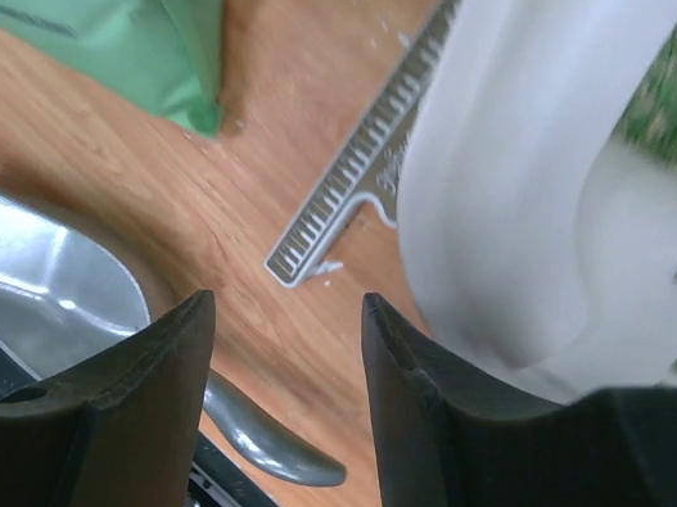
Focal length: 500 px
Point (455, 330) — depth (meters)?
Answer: 0.139 meters
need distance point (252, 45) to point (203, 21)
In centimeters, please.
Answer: 2.9 centimeters
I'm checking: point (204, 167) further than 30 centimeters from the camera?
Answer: nope
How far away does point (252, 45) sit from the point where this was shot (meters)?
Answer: 0.210 meters
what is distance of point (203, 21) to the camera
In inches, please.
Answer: 7.3 inches
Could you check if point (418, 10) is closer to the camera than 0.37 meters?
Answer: yep
